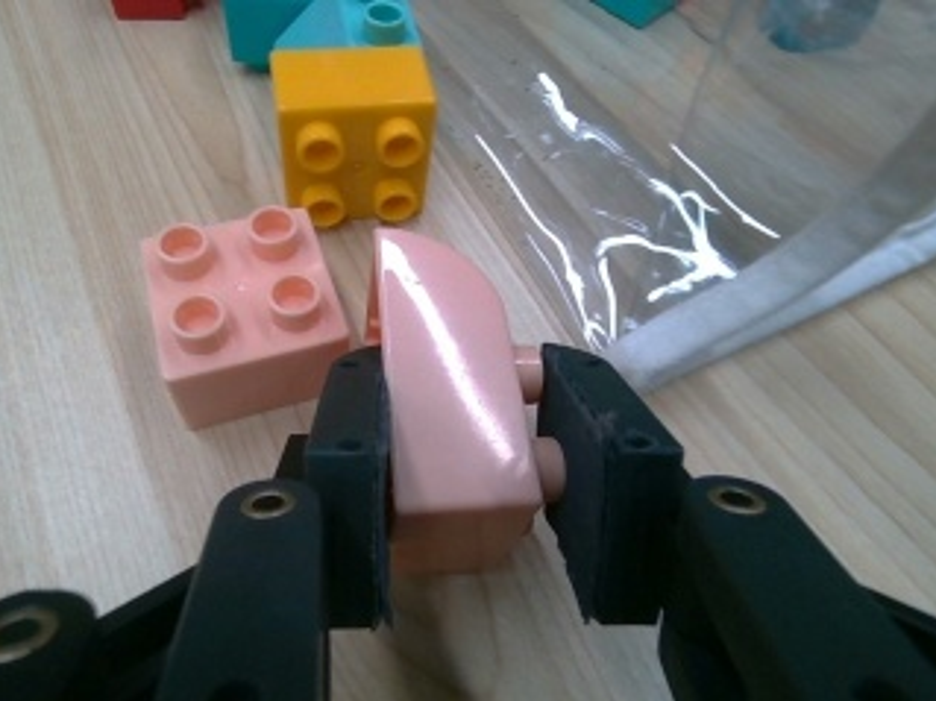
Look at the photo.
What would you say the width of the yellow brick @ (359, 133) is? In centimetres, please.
My estimate is 3 centimetres.

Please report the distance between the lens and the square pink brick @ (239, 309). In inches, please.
Estimated at 4 inches.

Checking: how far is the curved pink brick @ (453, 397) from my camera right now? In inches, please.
That's 3 inches.

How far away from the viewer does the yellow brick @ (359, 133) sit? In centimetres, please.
Approximately 13 centimetres.

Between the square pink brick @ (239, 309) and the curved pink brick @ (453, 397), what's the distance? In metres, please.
That's roughly 0.05 metres.

